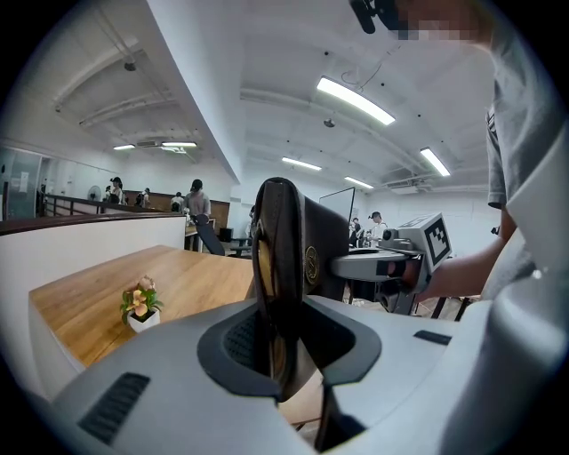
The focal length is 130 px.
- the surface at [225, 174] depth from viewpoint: 4.75 meters
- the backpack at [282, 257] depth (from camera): 0.10 meters
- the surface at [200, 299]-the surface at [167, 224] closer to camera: the surface at [200, 299]
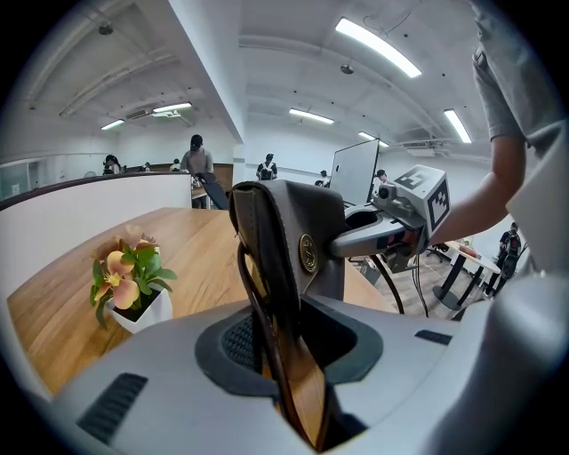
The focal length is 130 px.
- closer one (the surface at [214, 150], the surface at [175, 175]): the surface at [175, 175]
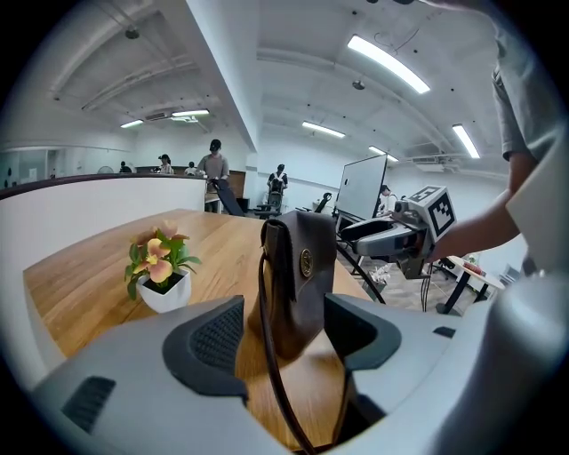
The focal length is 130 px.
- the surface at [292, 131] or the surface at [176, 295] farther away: the surface at [292, 131]
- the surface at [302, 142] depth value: 4.40 meters
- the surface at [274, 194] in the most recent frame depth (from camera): 3.82 meters
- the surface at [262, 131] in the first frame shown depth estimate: 3.29 meters
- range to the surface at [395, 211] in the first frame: 4.28 meters
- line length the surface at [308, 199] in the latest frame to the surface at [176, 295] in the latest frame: 5.11 meters
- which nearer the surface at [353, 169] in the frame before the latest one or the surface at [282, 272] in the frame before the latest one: the surface at [282, 272] in the frame before the latest one
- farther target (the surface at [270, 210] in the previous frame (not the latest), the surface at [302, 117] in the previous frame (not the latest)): the surface at [302, 117] in the previous frame (not the latest)
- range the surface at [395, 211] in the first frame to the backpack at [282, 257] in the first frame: 5.99 meters
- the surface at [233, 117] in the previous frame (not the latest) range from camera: 2.26 meters
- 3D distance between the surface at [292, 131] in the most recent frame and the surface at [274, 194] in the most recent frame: 2.63 meters
